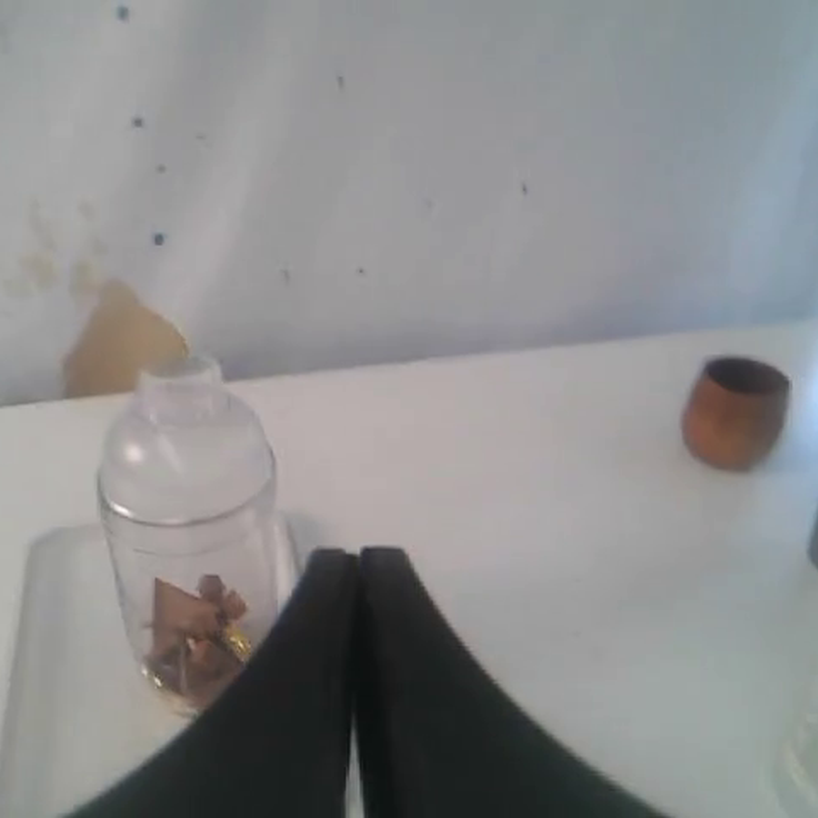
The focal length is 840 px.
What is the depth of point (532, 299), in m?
0.881
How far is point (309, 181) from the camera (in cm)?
75.3
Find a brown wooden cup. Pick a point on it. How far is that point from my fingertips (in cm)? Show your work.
Where the fingertips would meet: pixel (355, 595), depth ~ 12.0 cm
Brown wooden cup: pixel (733, 416), depth ~ 64.9 cm
Ahead = object depth - fingertip depth = 64.9 - 12.0 = 52.9 cm
Right of the fingertips ~ 29.8 cm
Down from the fingertips ~ 0.2 cm
Distance = sqrt(ahead**2 + right**2 + down**2) = sqrt(52.9**2 + 29.8**2 + 0.2**2) = 60.7 cm
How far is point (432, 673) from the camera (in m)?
0.082
